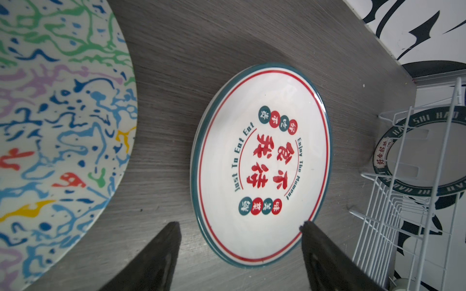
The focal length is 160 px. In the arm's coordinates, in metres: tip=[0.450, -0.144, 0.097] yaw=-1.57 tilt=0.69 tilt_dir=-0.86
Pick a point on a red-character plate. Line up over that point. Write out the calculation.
Red-character plate: at (260, 161)
Going straight down, the gripper lands at: (207, 204)
Offset right in the image ≈ 0.070 m
Offset up in the image ≈ 0.024 m
Image right, in the arm's axes = (cos(yaw), sin(yaw)) = (cos(-1.57), sin(-1.57)) = (0.001, -1.000)
Image up, in the arm's axes = (-sin(yaw), cos(yaw)) = (1.000, 0.001)
Move = offset right × image right + offset up × image up = 0.070 × (0.001, -1.000) + 0.024 × (1.000, 0.001) = (0.024, -0.070) m
New position = tip + move = (0.450, -0.144) + (0.024, -0.070) = (0.474, -0.214) m
Distance to move = √(0.024² + (-0.070)²) = 0.074 m
Lined up before moving (within 0.02 m)? 0.074 ≥ 0.02, so no
